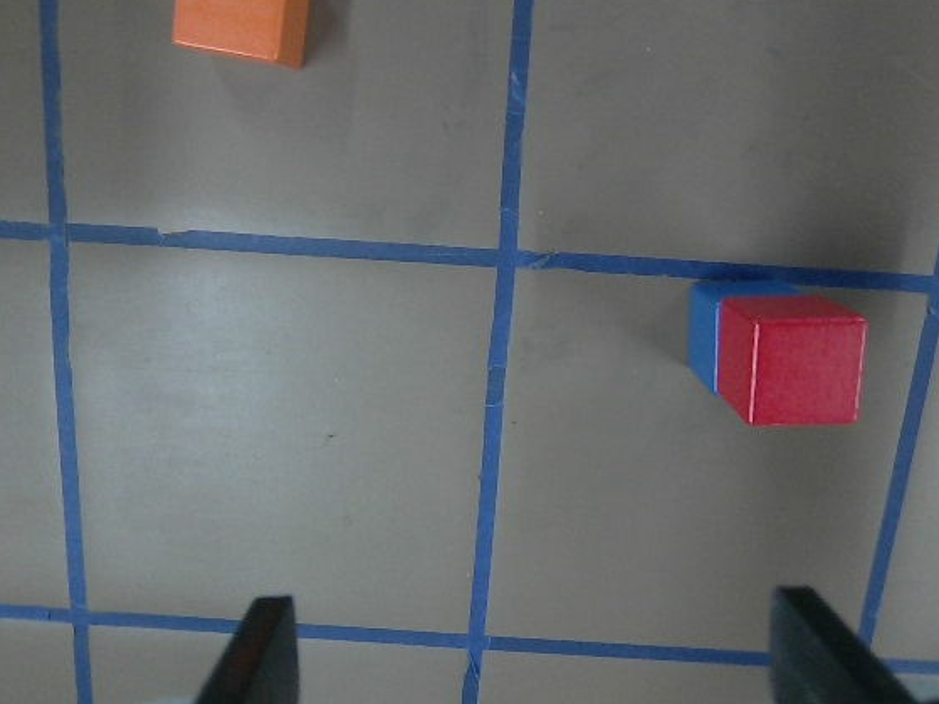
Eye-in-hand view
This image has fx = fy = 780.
Q1. What's the approach distance from the fingertips to the red block?
A. 36.1 cm
B. 25.6 cm
C. 18.2 cm
D. 50.9 cm
A1. C

Q2. From the wrist camera, does the red block show up left or right of the gripper?
A. right
B. left
A2. A

Q3. Work out whether, in its camera frame, the gripper shifts up or down to point straight at the red block.
A. down
B. up
A3. B

